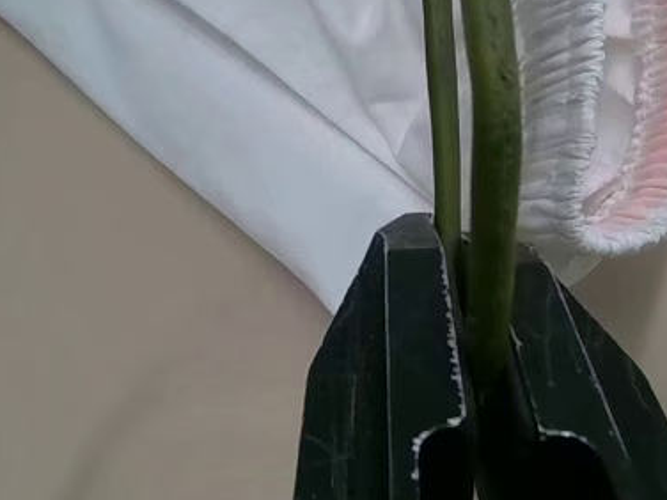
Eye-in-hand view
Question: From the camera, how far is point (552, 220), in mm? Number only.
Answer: 92

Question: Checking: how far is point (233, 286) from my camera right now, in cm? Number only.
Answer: 18.2

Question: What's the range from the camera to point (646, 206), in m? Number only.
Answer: 0.099

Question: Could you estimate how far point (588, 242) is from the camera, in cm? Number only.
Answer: 9.3

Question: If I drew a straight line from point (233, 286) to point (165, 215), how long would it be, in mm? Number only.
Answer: 26

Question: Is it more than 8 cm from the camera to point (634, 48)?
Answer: yes

